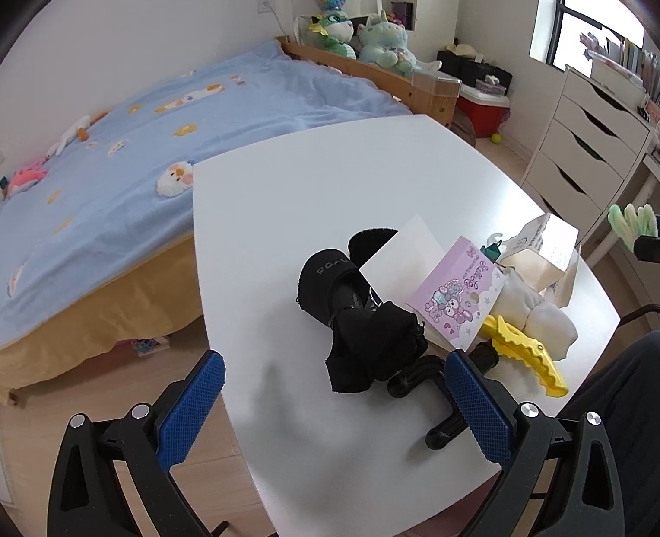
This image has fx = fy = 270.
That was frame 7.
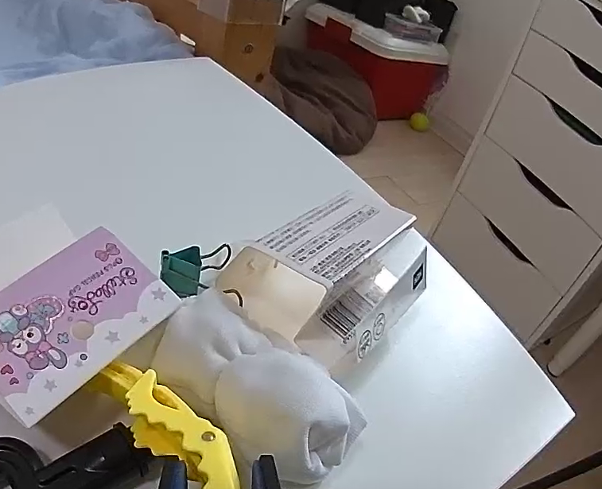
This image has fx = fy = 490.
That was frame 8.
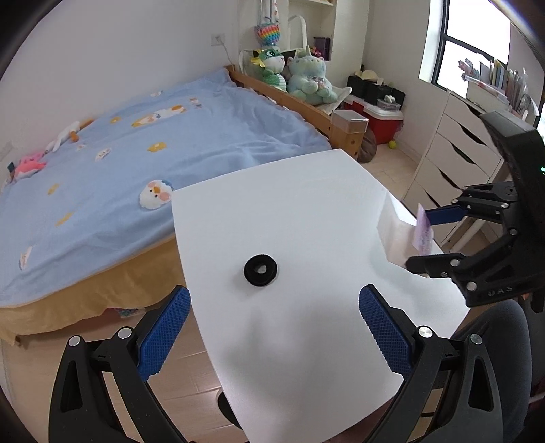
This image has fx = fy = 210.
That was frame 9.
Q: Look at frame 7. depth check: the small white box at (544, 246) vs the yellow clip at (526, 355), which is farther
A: the small white box
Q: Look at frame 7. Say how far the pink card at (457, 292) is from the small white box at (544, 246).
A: approximately 8.4 cm
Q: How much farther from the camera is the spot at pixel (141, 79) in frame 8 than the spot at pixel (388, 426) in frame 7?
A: 22.5 cm
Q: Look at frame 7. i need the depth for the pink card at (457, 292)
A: approximately 13.3 cm
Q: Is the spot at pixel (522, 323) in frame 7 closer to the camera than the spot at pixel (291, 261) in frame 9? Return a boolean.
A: true
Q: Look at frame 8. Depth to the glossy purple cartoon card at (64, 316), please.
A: approximately 13.2 cm
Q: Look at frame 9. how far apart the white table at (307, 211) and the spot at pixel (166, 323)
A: approximately 24.2 cm
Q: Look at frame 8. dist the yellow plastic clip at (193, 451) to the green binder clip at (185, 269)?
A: approximately 8.1 cm
